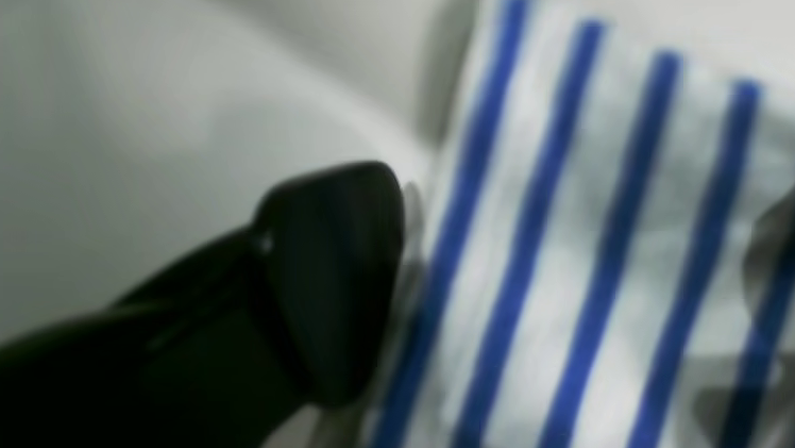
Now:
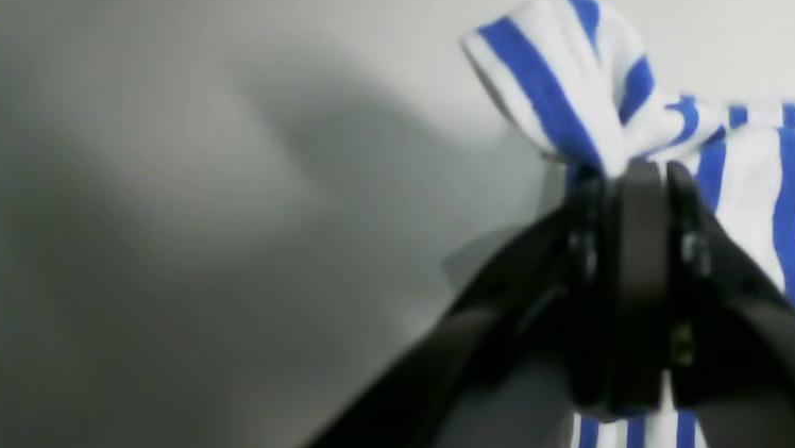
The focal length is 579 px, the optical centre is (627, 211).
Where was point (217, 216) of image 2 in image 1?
out of view
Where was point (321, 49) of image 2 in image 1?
out of view
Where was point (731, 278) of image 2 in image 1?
on the gripper
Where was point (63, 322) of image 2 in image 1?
out of view
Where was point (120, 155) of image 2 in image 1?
out of view
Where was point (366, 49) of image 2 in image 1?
out of view
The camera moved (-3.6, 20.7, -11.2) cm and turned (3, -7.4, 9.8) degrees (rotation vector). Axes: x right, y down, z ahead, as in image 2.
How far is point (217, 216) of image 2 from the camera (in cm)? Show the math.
Same point in image 1: out of view, so can't triangulate
Depth ~ 22.7 cm
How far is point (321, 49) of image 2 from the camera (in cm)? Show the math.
Same point in image 1: out of view, so can't triangulate
Depth ~ 23.5 cm
